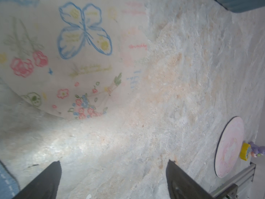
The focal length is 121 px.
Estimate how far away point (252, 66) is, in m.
0.35
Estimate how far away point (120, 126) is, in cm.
16.4
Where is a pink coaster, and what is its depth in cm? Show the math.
Pixel: (229, 147)
Edge pixels: (220, 177), (238, 116)
Size in pixels = sqrt((238 - 220)**2 + (177 - 116)**2) = 64 px
Actual size ~ 17.6 cm
Depth = focal length * actual size / size in pixels = 121 * 17.6 / 64 = 33.3 cm
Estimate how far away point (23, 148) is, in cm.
11.5
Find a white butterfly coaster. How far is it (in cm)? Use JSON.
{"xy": [76, 48], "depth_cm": 12.4}
